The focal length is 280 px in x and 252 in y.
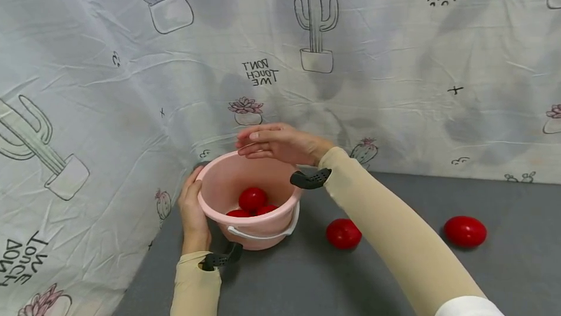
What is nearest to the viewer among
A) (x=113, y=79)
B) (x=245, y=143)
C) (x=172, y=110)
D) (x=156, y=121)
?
(x=113, y=79)

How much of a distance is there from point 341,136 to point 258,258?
35.5cm

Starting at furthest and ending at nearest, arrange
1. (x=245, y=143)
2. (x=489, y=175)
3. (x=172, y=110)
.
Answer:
(x=489, y=175) → (x=172, y=110) → (x=245, y=143)

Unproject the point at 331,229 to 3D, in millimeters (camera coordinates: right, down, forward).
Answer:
(99, 156, 535)

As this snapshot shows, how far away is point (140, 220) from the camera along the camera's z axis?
52.4 centimetres

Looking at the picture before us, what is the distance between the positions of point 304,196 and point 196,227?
0.912ft

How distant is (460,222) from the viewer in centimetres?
53.7

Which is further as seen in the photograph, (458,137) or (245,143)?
(458,137)

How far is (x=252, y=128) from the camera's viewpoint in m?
0.48

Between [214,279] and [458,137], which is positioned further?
[458,137]

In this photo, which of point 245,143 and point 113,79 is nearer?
point 113,79

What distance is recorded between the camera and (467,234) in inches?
20.37

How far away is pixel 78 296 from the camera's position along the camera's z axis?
381 mm

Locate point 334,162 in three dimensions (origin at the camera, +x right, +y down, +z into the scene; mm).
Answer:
(82, 9, 425)

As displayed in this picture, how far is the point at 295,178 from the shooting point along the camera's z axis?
43.9 centimetres

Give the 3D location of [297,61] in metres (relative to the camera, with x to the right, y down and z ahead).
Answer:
(0.031, -0.202, 0.537)

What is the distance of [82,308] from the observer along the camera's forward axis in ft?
1.28

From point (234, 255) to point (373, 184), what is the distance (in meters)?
0.26

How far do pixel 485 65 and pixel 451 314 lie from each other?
44.3 cm

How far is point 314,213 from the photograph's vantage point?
60.1 cm

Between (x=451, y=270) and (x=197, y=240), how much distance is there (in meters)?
0.34

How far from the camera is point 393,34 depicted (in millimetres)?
475

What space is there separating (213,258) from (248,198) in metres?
0.18
